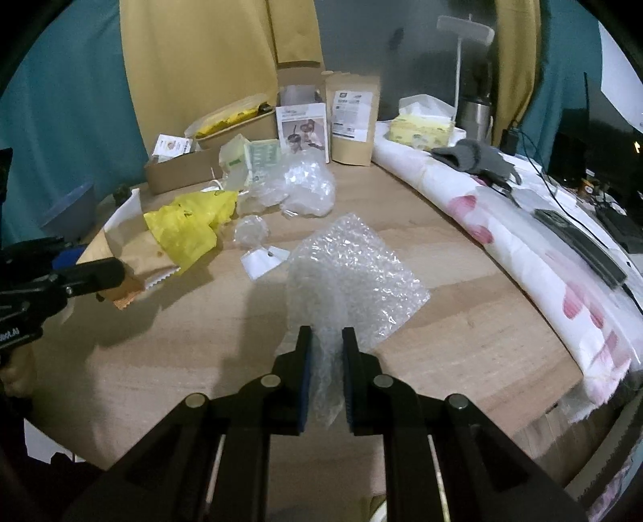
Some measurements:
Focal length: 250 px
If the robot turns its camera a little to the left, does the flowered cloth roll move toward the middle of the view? No
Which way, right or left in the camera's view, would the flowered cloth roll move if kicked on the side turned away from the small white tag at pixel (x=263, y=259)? Left
